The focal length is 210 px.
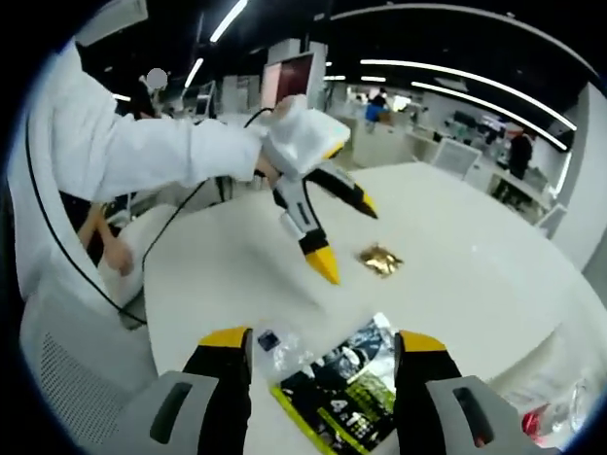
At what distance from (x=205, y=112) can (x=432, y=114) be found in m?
4.52

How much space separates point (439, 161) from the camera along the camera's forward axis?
134.2 centimetres

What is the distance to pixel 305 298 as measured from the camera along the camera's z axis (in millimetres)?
260

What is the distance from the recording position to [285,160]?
0.670ft

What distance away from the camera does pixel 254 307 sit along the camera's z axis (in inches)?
9.63

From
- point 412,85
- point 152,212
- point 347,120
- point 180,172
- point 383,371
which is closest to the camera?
point 383,371

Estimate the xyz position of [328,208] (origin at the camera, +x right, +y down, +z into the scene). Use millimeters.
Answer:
(55, -42, 453)

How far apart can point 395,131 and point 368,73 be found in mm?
3038

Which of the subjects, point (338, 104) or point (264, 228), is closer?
point (264, 228)

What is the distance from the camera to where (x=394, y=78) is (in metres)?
3.50

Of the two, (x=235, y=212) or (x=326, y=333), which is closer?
(x=326, y=333)

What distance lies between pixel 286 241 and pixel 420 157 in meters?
2.48

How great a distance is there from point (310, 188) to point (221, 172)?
1.086 feet

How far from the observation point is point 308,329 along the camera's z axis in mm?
223

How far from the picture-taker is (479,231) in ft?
1.33

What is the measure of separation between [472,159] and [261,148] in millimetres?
1848

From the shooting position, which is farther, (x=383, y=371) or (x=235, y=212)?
(x=235, y=212)

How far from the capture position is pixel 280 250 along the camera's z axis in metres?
0.34

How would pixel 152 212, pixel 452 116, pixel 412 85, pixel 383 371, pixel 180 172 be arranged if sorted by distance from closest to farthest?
pixel 383 371
pixel 180 172
pixel 152 212
pixel 452 116
pixel 412 85

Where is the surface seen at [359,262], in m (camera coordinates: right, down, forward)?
(0.089, 0.057, 0.317)

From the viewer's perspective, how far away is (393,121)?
2.35m

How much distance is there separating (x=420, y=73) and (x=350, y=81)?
1705 millimetres

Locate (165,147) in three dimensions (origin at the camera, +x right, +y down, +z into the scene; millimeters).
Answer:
(-159, -93, 184)
